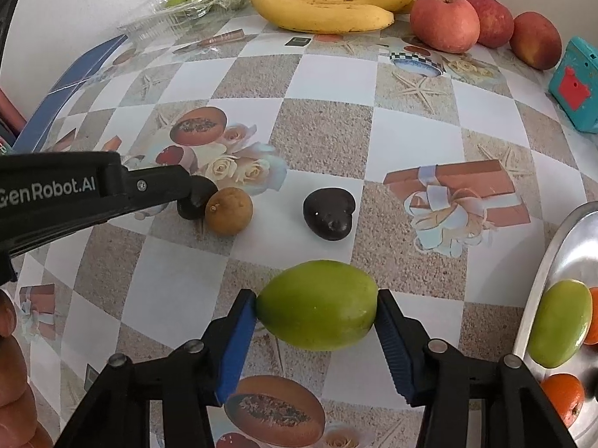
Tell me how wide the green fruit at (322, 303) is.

I'd say 4.9 centimeters.

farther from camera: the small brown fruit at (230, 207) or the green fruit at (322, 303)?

The farther one is the small brown fruit.

